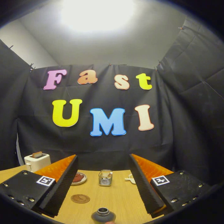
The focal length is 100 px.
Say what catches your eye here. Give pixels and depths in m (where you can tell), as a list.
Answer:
- small glass holder [105, 178]
- round cork coaster [80, 198]
- bottle [103, 215]
- wooden table [118, 202]
- white cup [130, 178]: 0.506 m
- white toaster [37, 162]: 0.434 m

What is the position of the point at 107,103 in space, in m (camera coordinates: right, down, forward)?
(-0.041, -0.101, 1.005)

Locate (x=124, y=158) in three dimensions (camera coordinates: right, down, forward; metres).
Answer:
(0.113, 0.469, 0.818)

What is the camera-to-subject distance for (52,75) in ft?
3.65

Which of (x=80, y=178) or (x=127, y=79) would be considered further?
(x=127, y=79)

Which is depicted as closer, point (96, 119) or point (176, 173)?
point (176, 173)

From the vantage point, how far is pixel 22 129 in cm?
82.6

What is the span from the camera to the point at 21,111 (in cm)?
88.9

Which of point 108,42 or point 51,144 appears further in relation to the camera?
point 108,42

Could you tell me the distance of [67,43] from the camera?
6.488 feet

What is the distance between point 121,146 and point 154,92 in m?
0.74

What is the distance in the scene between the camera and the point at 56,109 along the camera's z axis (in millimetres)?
955

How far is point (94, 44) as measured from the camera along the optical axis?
2.04 m

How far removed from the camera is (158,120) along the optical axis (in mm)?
928

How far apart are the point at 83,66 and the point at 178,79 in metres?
1.15

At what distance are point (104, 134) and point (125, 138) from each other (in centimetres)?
19.3

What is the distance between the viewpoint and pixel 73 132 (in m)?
0.89

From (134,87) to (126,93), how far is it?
0.410ft
